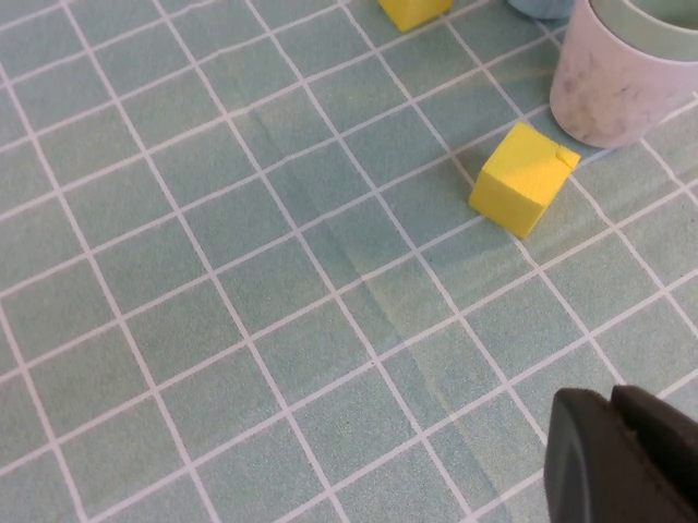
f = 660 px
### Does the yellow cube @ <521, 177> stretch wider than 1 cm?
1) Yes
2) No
1)

